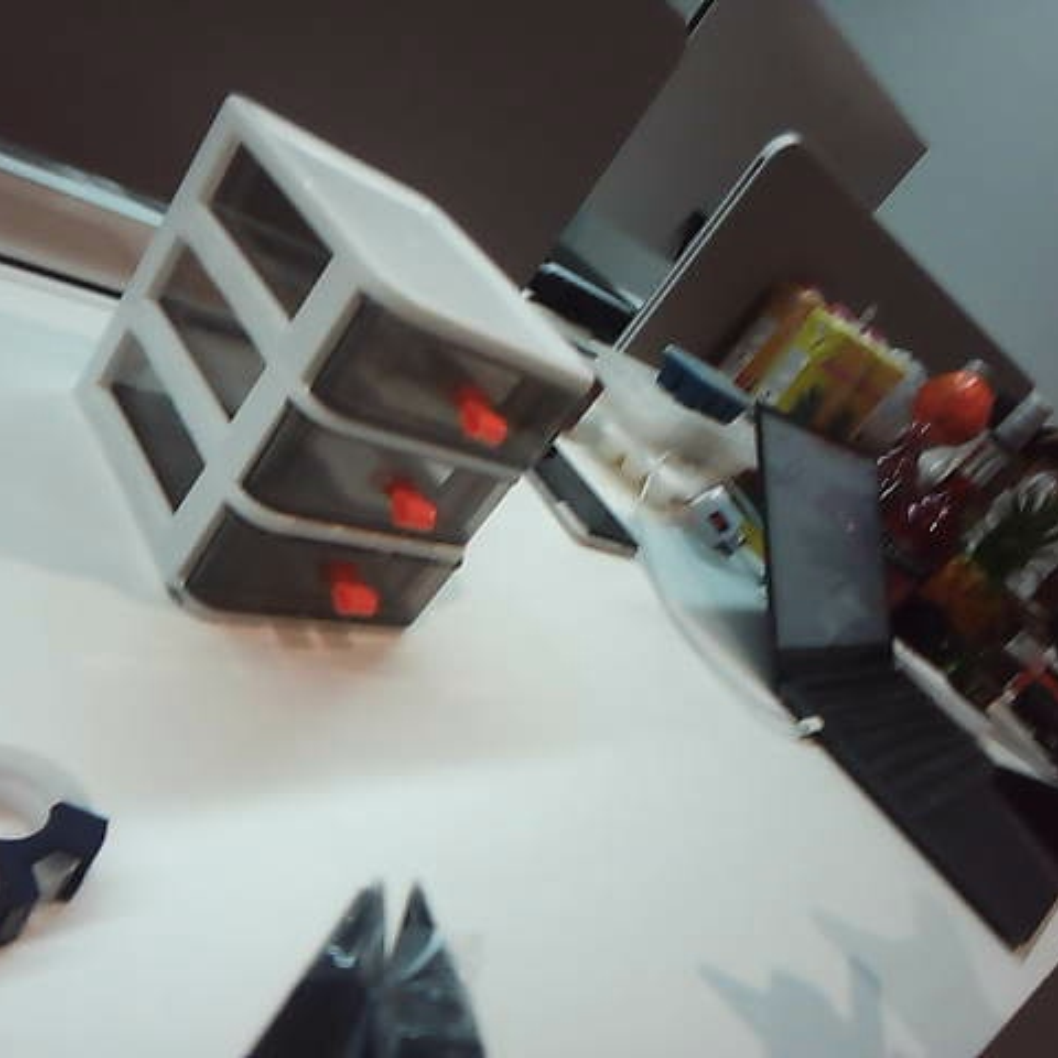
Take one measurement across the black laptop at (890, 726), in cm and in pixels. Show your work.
True span ≈ 38.1 cm
Endpoints: (758, 421), (965, 900)
Apparent span = √((965 - 758)² + (900 - 421)²) = 522 px
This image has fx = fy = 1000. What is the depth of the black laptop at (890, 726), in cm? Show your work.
Distance from the camera = focal length × true span / apparent span = 1000 × 38.1 / 522 = 73.0 cm
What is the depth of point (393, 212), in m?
0.452
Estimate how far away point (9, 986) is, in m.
0.253
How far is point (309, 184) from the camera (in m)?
0.391
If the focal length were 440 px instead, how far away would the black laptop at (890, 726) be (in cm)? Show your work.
Distance from the camera = focal length × true span / apparent span = 440 × 38.1 / 522 = 32.1 cm
